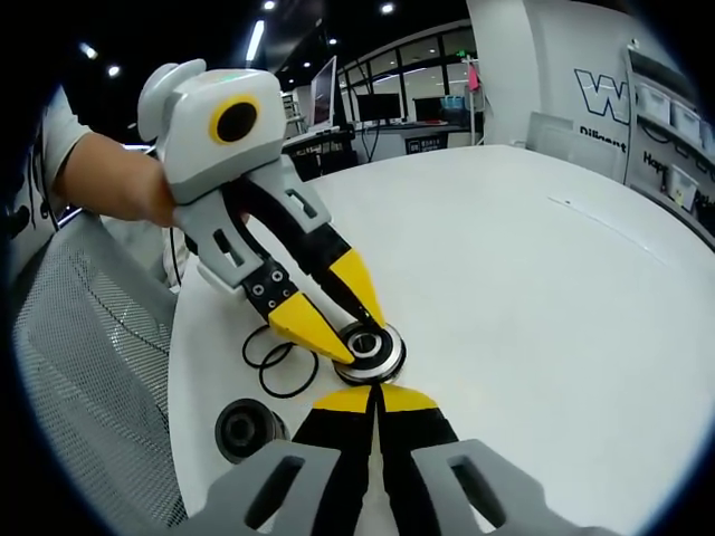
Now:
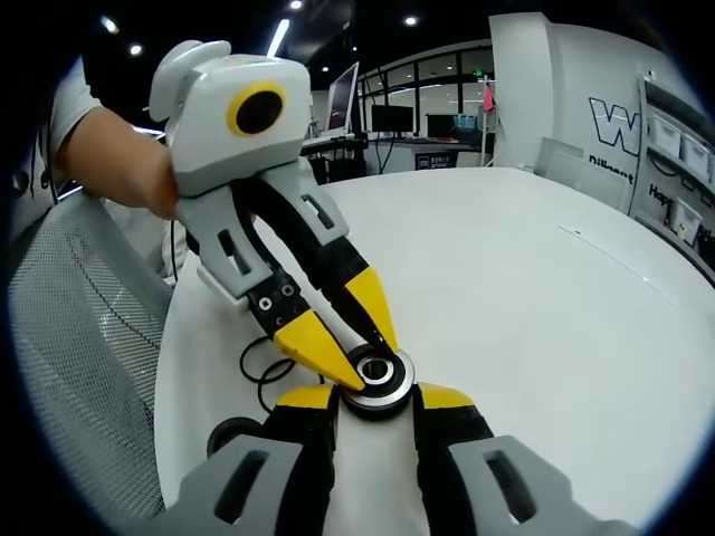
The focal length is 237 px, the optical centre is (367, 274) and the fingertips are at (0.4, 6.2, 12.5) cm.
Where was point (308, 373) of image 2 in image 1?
[304, 352]
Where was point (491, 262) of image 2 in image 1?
[477, 238]
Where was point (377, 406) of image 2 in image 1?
[367, 377]
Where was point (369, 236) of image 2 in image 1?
[358, 222]
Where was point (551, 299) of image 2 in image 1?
[539, 269]
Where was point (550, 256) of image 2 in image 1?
[538, 227]
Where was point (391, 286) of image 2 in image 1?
[377, 266]
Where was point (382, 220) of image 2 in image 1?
[371, 206]
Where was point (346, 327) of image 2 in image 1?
[336, 307]
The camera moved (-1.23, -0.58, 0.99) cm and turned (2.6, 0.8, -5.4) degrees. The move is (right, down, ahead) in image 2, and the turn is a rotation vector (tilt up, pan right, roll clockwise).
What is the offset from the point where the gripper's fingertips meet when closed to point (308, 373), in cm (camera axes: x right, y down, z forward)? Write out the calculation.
Match in image 1: (304, 352)
Lens distortion: small
Corrected for the turn = (304, 352) rotated by (-2.6, -0.8, 5.4) degrees = (292, 358)
Disparity in x = 292 − 308 = -16 px
Pixels from centre = 292 − 367 = -75 px
Depth = (focal length × move right − pixels from centre × move ahead) ÷ disparity = (237 × (-1.23) − (-75) × 0.99) ÷ (-16) = (-291.51 − (-74.25)) ÷ (-16) = -217.26 ÷ (-16) = 13.6 cm
Right of the camera ≈ -3.7 cm
Down from the camera ≈ 6.2 cm
From the fingertips = (right, down, depth) − fingertips = (-3.7, 6.2, 13.6) − (0.4, 6.2, 12.5) = (-4.1, 0.0, 1.1) cm
Between the fingers? maybe
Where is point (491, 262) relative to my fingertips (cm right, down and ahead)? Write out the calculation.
Match in image 1: (477, 238)
Lens distortion: too large to triangulate
Estimated depth ≈ 22.8 cm
Right of the camera ≈ 13.1 cm
Down from the camera ≈ -1.2 cm
From the fingertips = (right, down, depth) − fingertips = (13.1, -1.2, 22.8) − (0.4, 6.2, 12.5) = (12.7, -7.4, 10.3) cm
Between the fingers? no
